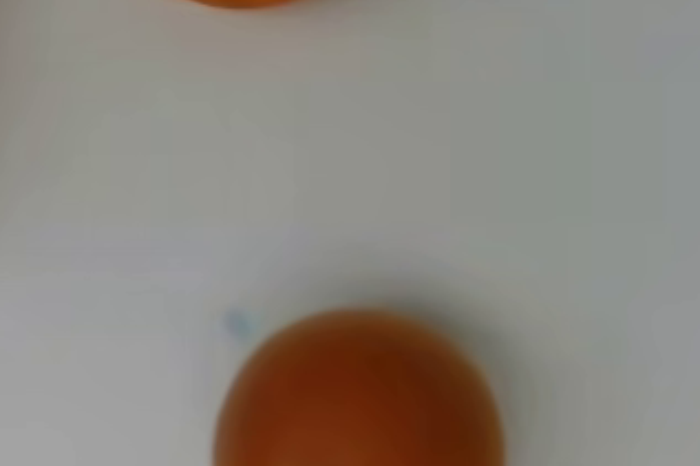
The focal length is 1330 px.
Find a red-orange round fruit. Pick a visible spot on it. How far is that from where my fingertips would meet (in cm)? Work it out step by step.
Where the fingertips would meet: at (359, 397), depth ≈ 12.0 cm
Red-orange round fruit: at (361, 445), depth ≈ 28.1 cm
Ahead = object depth − fingertip depth = 28.1 − 12.0 = 16.1 cm
Right of the fingertips ≈ 0.6 cm
Down from the fingertips ≈ 5.1 cm
Distance = √(ahead² + right² + down²) = √(16.1² + 0.6² + 5.1²) = 16.9 cm
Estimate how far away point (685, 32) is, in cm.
33.5
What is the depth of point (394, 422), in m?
0.284
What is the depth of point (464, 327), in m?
0.329
